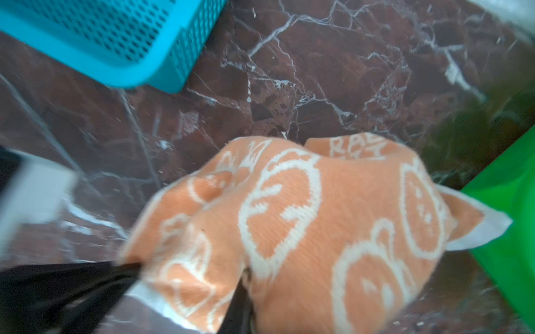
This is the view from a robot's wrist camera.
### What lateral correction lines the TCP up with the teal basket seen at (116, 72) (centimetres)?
left 10.3

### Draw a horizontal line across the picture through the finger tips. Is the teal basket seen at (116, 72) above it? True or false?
True

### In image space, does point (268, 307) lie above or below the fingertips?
Below

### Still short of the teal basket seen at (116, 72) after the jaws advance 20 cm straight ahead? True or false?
False

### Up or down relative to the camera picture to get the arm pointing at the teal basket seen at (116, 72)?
up

